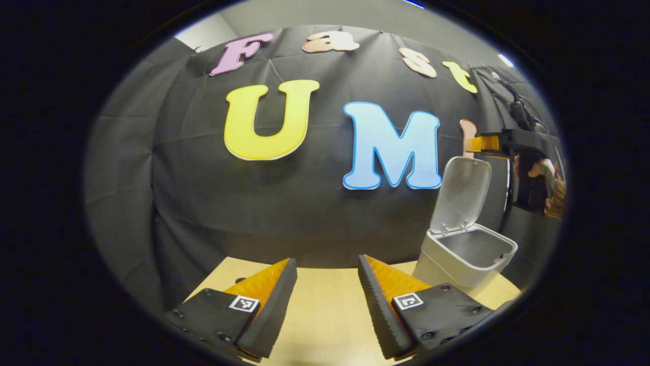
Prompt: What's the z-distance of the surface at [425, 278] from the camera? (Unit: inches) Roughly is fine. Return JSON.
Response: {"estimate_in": 11}

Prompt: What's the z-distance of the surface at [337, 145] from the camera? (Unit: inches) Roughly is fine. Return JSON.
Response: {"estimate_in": 20}

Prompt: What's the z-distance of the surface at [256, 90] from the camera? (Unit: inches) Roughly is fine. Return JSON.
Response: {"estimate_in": 18}

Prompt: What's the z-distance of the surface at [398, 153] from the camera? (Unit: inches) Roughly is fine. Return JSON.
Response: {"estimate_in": 20}

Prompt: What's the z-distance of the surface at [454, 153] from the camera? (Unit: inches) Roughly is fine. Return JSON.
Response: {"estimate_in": 20}

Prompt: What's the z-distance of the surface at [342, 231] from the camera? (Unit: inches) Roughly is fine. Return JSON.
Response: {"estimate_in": 21}

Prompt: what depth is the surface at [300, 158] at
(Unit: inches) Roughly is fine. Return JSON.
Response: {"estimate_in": 20}

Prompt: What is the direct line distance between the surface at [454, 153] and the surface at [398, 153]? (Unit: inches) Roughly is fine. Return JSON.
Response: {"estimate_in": 12}

